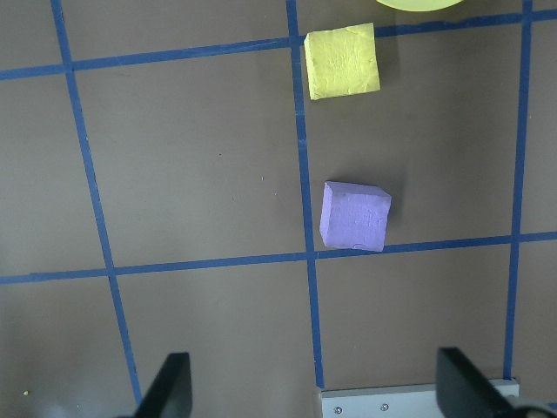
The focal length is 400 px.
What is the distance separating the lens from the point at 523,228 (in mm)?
465

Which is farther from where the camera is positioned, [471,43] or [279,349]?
[279,349]

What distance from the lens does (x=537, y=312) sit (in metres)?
0.494

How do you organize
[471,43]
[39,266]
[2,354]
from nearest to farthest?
[471,43] → [39,266] → [2,354]

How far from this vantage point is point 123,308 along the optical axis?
0.508 m

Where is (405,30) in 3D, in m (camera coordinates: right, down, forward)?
(0.127, -0.183, 0.413)

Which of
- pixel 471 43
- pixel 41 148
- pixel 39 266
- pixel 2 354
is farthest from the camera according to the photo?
pixel 2 354

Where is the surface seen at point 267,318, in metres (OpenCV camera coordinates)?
(-0.018, 0.138, 0.505)

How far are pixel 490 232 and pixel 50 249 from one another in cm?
52.5

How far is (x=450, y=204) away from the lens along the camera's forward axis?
0.460 m

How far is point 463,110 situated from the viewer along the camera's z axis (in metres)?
0.433

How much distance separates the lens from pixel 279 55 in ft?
1.388

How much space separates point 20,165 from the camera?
0.462 meters

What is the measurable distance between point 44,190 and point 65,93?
0.116 m

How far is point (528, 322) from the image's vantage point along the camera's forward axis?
1.634 ft

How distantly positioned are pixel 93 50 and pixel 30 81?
81mm

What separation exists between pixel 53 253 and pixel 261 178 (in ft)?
0.895

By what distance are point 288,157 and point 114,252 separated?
24.1 cm

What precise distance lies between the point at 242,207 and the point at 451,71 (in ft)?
0.885

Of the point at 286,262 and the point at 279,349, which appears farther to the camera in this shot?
the point at 279,349

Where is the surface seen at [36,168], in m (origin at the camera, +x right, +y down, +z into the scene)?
(-0.282, -0.046, 0.462)

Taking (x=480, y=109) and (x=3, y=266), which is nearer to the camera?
(x=480, y=109)

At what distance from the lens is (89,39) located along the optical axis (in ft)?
1.391
